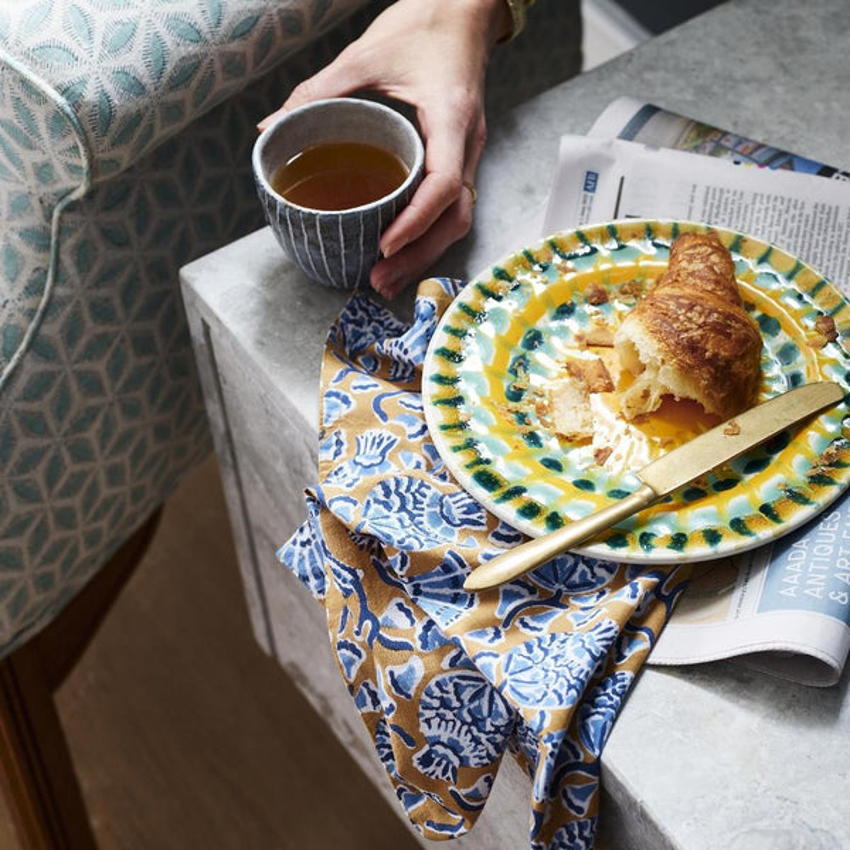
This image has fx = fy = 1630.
Checking: how far is the gold butter knife from my camera right now (cm)?
The gold butter knife lies at roughly 80.0 cm from the camera.
Measure the knife handle at column 556, row 541 to the teacup at column 335, row 228, straight line. Report lengths in cm.
The knife handle at column 556, row 541 and the teacup at column 335, row 228 are 21.8 cm apart.
Looking at this photo, what's the depth of the printed napkin at column 445, row 632 (cm)?
From where the picture was taken, the printed napkin at column 445, row 632 is about 79.9 cm away.
What's the range from the camera to the croissant (cm)?
The estimated depth of the croissant from the camera is 82.3 cm.
What is the Euclidean distance between the gold butter knife at column 667, row 478 and the croissant at column 692, row 335 (cm)?
Between the gold butter knife at column 667, row 478 and the croissant at column 692, row 335, the distance is 7.7 cm.
